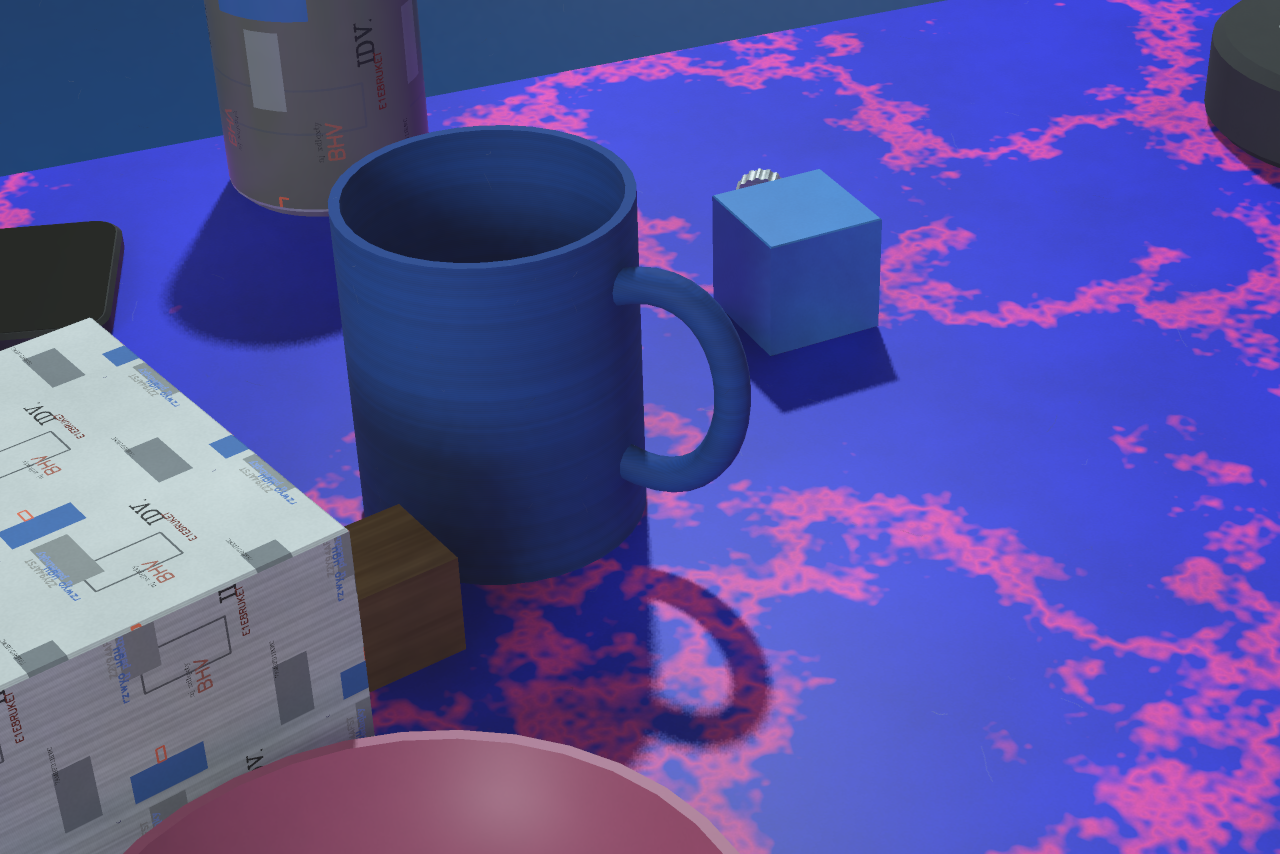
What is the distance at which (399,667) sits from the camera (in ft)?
1.902

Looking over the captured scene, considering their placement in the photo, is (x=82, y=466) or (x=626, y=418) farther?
(x=626, y=418)

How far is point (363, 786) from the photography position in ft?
1.657

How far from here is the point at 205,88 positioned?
108.95 inches

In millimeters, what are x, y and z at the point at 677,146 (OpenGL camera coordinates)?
(14, 105, -836)

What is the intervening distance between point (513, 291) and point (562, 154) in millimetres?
73

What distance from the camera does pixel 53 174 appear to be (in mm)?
831

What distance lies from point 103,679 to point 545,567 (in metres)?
0.166

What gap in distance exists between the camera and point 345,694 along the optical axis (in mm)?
521

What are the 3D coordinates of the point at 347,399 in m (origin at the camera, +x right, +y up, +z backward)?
(-0.091, 0.009, -0.695)

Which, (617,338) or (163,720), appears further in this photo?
(617,338)

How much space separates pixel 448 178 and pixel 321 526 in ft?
0.527

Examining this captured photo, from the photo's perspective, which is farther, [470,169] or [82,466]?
[470,169]

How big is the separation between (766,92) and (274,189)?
20.3 cm

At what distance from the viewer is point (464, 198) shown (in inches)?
25.03

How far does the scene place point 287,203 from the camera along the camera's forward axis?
0.792 m

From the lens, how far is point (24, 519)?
50.6 cm
